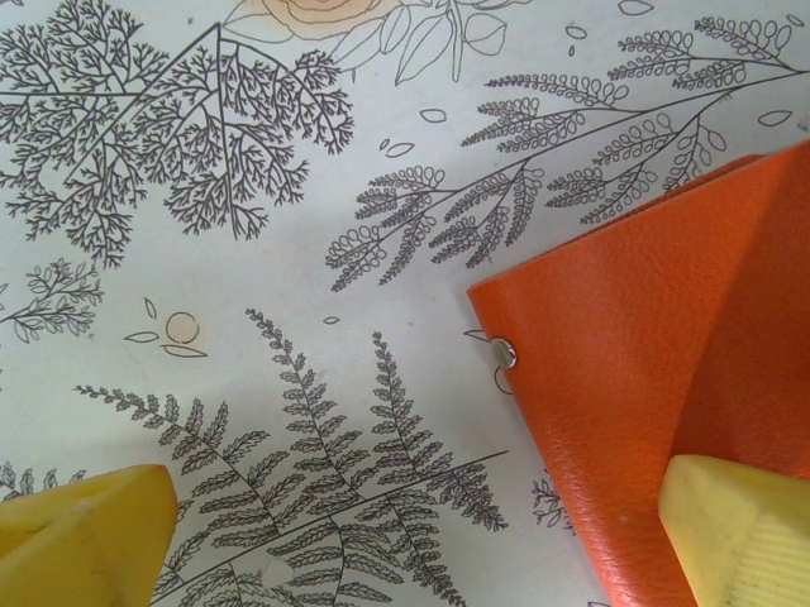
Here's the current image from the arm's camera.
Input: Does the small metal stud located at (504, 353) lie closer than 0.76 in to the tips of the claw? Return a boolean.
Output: false
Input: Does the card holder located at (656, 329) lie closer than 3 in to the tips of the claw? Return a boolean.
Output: true
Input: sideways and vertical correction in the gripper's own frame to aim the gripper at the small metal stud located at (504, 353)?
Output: 0.7 in right, then 0.8 in up
